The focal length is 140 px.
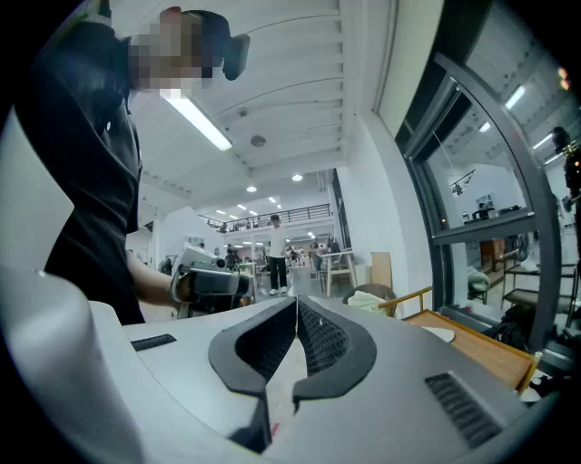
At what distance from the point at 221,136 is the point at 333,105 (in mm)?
1498

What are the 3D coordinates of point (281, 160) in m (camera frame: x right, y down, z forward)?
(-0.287, -1.383, 2.526)

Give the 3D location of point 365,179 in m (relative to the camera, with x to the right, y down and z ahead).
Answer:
(0.911, -0.674, 1.643)

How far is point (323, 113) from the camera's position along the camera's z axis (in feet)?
5.078

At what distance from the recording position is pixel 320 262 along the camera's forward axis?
2.612 m

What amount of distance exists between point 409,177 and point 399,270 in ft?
2.829

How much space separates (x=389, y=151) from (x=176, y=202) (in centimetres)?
439.1

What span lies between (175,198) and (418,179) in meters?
4.383

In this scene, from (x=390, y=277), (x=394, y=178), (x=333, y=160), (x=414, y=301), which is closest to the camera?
(x=414, y=301)

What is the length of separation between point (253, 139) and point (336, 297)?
2.666 m

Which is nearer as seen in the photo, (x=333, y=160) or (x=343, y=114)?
(x=343, y=114)

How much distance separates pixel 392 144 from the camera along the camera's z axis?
107.6 centimetres

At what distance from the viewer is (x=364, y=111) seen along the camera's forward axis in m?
1.200

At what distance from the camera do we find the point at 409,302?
859mm

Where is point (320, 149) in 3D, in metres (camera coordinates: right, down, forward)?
(0.454, -1.520, 2.307)

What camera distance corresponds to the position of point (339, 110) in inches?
58.37

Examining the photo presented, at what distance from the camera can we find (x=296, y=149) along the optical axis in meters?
2.238

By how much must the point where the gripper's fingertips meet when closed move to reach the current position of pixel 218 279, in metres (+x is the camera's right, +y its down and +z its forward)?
(-0.095, 0.011, 0.053)

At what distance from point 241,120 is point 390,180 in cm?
192.4

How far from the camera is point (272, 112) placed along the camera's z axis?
145.4 cm

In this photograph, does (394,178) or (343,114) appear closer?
(394,178)

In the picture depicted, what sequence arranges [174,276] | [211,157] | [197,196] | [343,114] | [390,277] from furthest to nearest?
[197,196], [211,157], [343,114], [390,277], [174,276]

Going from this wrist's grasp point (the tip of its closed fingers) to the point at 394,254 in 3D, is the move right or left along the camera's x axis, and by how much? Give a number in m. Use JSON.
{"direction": "right", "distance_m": 0.948}

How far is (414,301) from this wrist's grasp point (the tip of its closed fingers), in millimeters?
1342

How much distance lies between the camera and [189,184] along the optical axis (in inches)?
98.96

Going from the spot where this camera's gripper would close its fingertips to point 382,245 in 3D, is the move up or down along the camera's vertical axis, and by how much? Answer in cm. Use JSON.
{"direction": "down", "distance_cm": 11.3}

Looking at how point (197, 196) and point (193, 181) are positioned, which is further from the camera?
point (197, 196)
